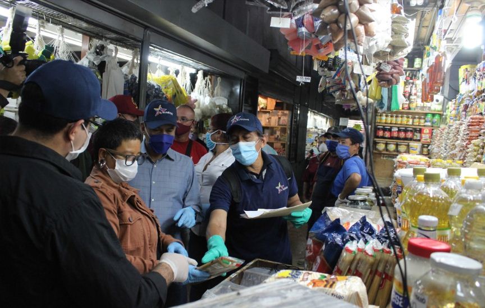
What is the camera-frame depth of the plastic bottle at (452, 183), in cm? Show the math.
Opposite edges: (460, 167), (450, 198)
Physical size across the view: about 12.9 cm
Size in the image = sqrt((460 - 450)^2 + (198 - 167)^2) = 33 px
Focal length: about 360 px
Distance = focal length * physical size / size in the image = 360 * 12.9 / 33 = 140.7 cm
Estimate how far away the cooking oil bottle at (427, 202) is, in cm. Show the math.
Opposite edges: (439, 173), (436, 238)
Physical size across the view: about 22.2 cm
Size in the image = sqrt((439 - 436)^2 + (238 - 173)^2) = 65 px
Distance = focal length * physical size / size in the image = 360 * 22.2 / 65 = 123.0 cm
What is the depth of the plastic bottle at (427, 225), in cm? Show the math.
Opposite edges: (427, 215), (427, 238)
Physical size across the view: about 6.3 cm
Size in the image = 238 - 215 = 23 px
Distance = focal length * physical size / size in the image = 360 * 6.3 / 23 = 98.6 cm
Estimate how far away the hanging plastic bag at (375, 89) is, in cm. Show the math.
Opposite edges: (375, 77), (374, 100)
Physical size across the view: about 28.2 cm
Size in the image = sqrt((375 - 374)^2 + (100 - 77)^2) = 23 px
Distance = focal length * physical size / size in the image = 360 * 28.2 / 23 = 441.4 cm
